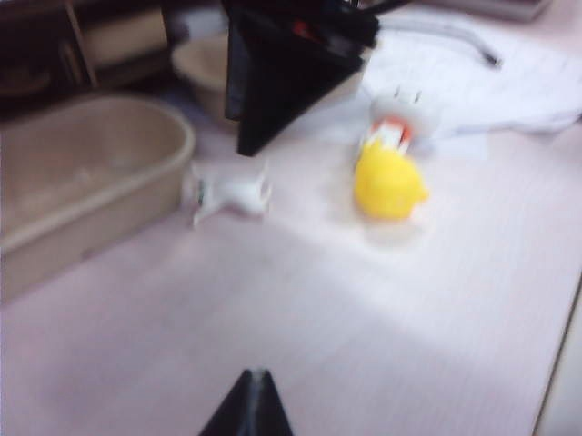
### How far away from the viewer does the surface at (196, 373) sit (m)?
0.191 m

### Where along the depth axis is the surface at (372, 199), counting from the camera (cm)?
25.8 cm

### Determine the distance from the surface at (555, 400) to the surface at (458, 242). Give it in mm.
99 mm

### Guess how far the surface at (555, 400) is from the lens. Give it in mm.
183 mm

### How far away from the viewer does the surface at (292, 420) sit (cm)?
17.7 cm

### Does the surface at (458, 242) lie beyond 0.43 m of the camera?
no

